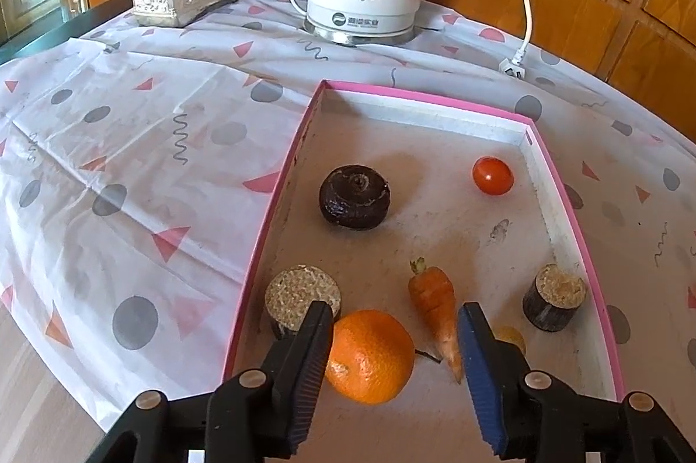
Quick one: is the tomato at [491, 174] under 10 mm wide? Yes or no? no
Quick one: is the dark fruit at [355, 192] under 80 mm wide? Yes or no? yes
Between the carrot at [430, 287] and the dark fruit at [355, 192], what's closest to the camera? the carrot
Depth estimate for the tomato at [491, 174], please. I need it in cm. roughly 24.7 cm
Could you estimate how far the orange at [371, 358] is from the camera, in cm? roughly 13.5 cm
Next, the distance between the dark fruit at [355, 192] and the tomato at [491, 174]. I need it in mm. roughly 101 mm
